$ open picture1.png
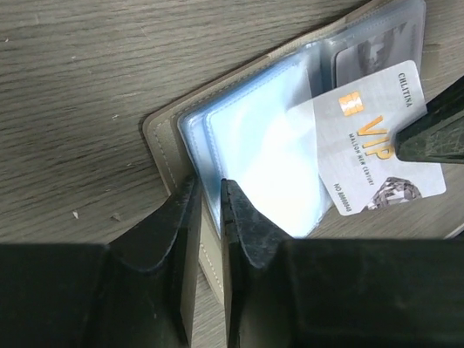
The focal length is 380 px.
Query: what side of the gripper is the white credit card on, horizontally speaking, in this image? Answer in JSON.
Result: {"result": "right"}
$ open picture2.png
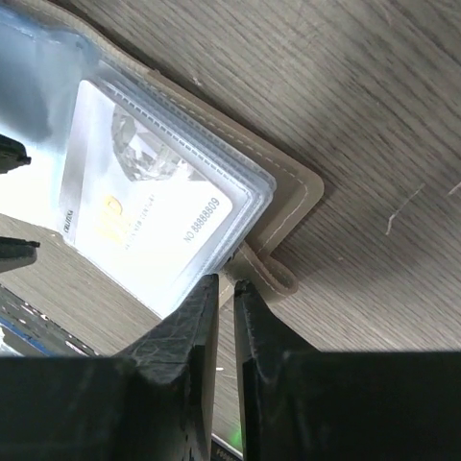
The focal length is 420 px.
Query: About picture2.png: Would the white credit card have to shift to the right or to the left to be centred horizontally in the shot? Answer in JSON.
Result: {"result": "right"}
